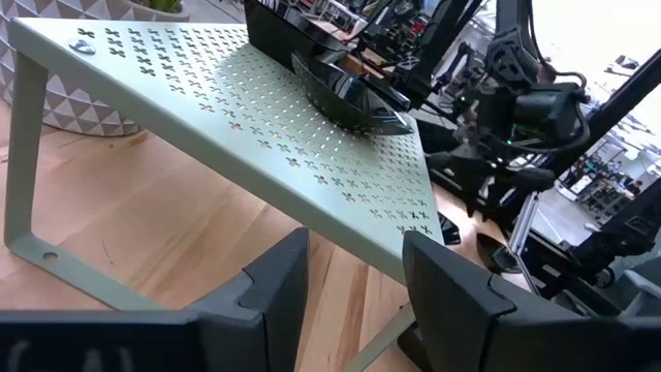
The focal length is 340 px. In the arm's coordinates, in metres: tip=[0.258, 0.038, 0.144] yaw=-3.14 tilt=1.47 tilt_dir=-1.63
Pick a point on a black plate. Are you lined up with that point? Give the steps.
Black plate: pixel (356, 114)
Where the gripper would land, going straight down: below the picture
Error right in the picture: about -0.001 m
Error up in the picture: about 0.132 m
Picture right, in the arm's axes = (cos(yaw), sin(yaw)) = (cos(-3.14), sin(-3.14)) = (-1.000, -0.002)
Picture up, in the arm's axes = (-sin(yaw), cos(yaw)) = (0.002, -1.000)
Move = error right * picture right + error up * picture up = -0.001 * (-1.000, -0.002) + 0.132 * (0.002, -1.000) = (0.001, -0.132) m
Goal = tip + move = (0.258, 0.038) + (0.001, -0.132) = (0.259, -0.094) m
Length of the move = sqrt(0.001^2 + (-0.132)^2) = 0.132 m
Lined up (within 0.02 m)? 0.132 >= 0.02, so no
